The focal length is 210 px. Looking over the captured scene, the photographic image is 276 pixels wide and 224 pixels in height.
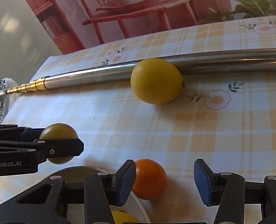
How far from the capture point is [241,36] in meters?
0.289

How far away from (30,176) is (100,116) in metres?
0.146

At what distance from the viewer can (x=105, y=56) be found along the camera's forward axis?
1.400 feet

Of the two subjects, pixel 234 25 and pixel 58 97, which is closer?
pixel 234 25

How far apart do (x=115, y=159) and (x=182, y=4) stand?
561 millimetres

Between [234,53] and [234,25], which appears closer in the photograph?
[234,53]

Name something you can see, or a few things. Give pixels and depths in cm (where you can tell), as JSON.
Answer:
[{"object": "small orange", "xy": [150, 182], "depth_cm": 17.4}, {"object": "white round plate", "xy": [143, 206]}, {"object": "large yellow citrus", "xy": [156, 81], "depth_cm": 23.5}]

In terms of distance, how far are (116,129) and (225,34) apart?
22.4 centimetres

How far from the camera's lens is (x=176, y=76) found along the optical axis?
9.32 inches

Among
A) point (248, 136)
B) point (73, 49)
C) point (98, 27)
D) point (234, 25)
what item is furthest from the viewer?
point (73, 49)

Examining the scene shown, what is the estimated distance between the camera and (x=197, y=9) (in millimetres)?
606

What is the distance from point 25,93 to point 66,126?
355 millimetres

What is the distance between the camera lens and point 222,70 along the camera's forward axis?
0.785ft

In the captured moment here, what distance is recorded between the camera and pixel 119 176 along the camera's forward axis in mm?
102

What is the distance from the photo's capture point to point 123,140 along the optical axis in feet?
0.843

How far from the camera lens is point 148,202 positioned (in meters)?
0.192

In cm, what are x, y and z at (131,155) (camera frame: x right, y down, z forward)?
(-0.8, 4.8, 23.8)

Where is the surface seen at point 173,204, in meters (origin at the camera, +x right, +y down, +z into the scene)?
(0.030, 0.083, 0.179)
